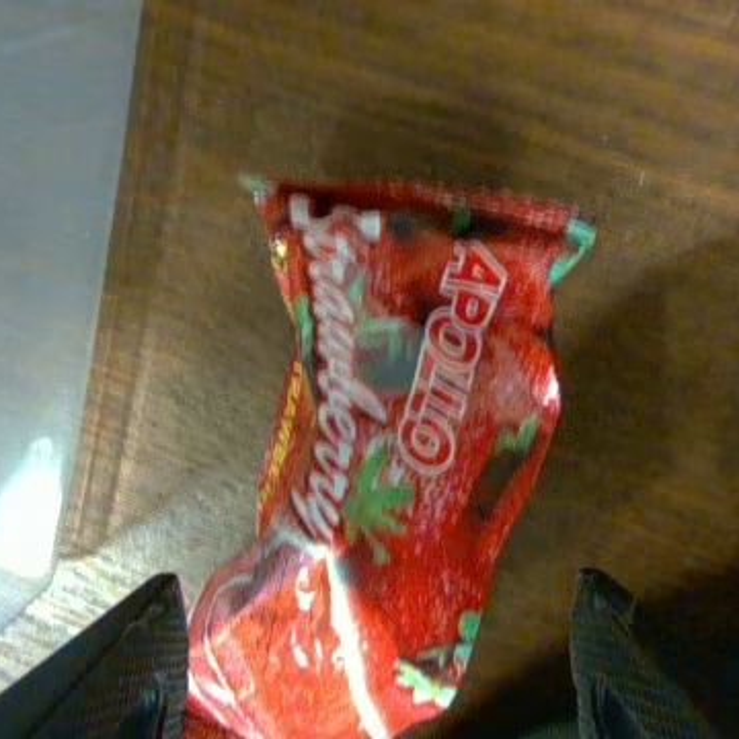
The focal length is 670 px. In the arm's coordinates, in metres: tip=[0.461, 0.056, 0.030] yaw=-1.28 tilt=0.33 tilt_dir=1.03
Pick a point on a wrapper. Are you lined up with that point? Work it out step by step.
Wrapper: at (403, 452)
Going straight down, the gripper lands at: (377, 607)
Error right in the image ~ 0.004 m
Error up in the image ~ 0.023 m
Image right, in the arm's axes = (cos(yaw), sin(yaw)) = (cos(-1.28), sin(-1.28)) = (0.287, -0.958)
Image up, in the arm's axes = (-sin(yaw), cos(yaw)) = (0.958, 0.287)
Move = error right * image right + error up * image up = 0.004 * (0.287, -0.958) + 0.023 * (0.958, 0.287) = (0.023, 0.003) m
Target = tip + move = (0.461, 0.056) + (0.023, 0.003) = (0.484, 0.059) m
Length of the move = sqrt(0.023**2 + 0.003**2) = 0.023 m
Lined up (within 0.02 m)? 0.023 >= 0.02, so no
